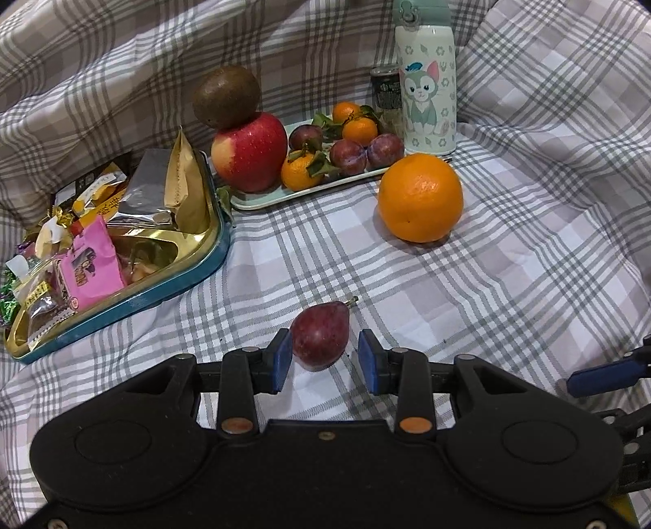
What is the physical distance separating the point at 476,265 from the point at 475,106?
224 millimetres

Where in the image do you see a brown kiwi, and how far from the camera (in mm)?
[226, 95], 215 mm

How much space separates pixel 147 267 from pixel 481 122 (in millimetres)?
404

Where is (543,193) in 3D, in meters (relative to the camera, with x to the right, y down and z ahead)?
(0.241, -0.079, 0.268)

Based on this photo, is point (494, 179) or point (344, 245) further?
point (494, 179)

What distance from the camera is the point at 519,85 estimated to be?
9.79 inches

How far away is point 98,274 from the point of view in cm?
20.7

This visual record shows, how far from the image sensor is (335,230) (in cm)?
25.9

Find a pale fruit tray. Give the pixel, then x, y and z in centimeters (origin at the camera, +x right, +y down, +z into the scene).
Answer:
(264, 202), at (-6.2, -6.1, 28.4)

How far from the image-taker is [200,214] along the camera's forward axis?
0.786 ft

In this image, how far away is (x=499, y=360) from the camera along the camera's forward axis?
0.176 metres

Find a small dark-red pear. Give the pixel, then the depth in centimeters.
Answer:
(320, 339), 17.4 centimeters

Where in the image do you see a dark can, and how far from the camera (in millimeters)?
[385, 93], 325 millimeters

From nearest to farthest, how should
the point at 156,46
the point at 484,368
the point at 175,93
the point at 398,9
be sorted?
the point at 484,368, the point at 156,46, the point at 398,9, the point at 175,93

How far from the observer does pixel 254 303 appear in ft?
0.726

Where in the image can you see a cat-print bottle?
[424,81]

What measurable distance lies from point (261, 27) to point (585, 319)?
1.386 feet

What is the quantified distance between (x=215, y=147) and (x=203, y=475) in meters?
0.269

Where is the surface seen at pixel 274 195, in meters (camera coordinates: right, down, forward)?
(-0.053, -0.068, 0.289)

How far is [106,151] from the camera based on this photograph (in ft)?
0.957

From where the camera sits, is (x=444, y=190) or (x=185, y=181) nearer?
(x=444, y=190)

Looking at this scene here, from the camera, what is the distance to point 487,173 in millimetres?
293

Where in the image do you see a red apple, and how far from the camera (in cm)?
(248,153), 24.6 cm
